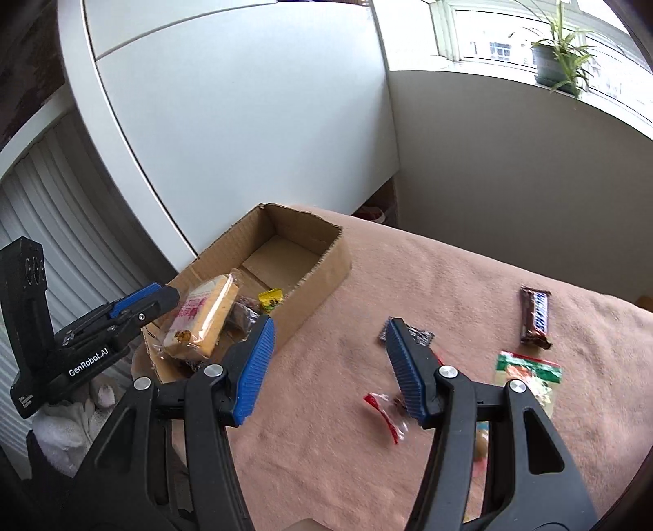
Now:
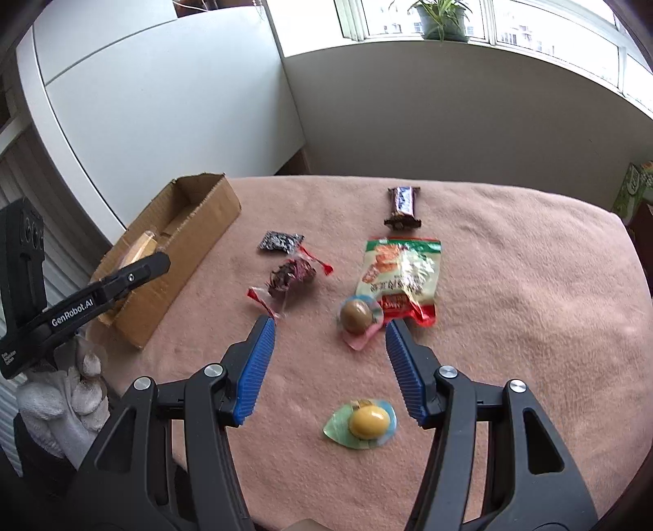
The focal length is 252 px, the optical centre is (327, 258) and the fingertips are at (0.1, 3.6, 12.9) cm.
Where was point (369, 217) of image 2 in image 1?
[502, 323]
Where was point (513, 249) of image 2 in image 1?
[608, 379]
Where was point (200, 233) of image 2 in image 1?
[305, 301]
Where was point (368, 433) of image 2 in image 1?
out of view
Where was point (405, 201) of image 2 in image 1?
[542, 316]
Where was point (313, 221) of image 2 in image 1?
[443, 314]
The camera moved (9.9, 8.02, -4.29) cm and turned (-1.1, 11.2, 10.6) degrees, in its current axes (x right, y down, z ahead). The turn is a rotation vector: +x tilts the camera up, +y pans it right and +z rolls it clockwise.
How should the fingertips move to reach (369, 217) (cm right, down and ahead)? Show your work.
Same point in image 1: (502, 323)
Lens distortion: too large to triangulate
Depth by eye ≈ 28.7 cm
Right of the camera = (x - centre x) × depth / focal length = (369 - 327) × 28.7 / 252 = 4.8 cm
Down from the camera = (y - centre y) × depth / focal length = (217 - 258) × 28.7 / 252 = -4.7 cm
From the fingertips = (right, down, depth) - fingertips = (4.8, -4.7, 28.7) - (0.1, 3.6, 12.9) = (4.7, -8.3, 15.8) cm
If I closed now, would that point be between the fingertips? no
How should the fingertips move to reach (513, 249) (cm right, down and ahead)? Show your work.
Same point in image 1: (608, 379)
Lens distortion: too large to triangulate
Depth by eye ≈ 20.8 cm
Right of the camera ≈ 19.2 cm
Down from the camera ≈ -0.8 cm
From the fingertips = (right, down, depth) - fingertips = (19.2, -0.8, 20.8) - (0.1, 3.6, 12.9) = (19.1, -4.4, 7.9) cm
If I closed now, would that point be between the fingertips? no
